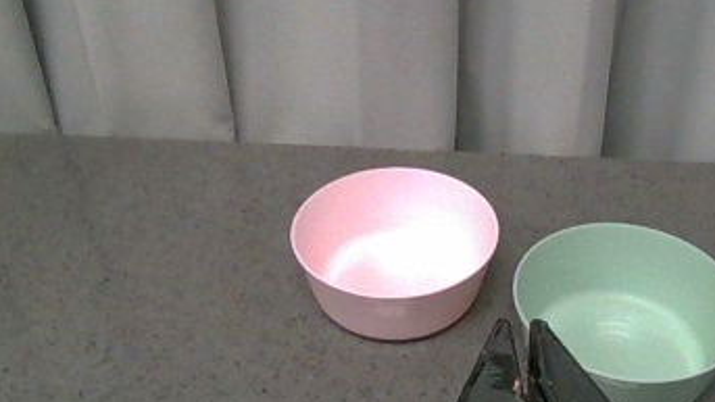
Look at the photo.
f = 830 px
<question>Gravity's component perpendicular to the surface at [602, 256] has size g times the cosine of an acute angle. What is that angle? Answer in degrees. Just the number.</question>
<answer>69</answer>
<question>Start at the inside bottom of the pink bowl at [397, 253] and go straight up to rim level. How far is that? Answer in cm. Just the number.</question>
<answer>4.4</answer>
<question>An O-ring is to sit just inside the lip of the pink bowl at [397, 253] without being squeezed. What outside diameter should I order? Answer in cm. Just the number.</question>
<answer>11.6</answer>
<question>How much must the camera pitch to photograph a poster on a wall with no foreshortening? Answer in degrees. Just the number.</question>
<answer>35</answer>
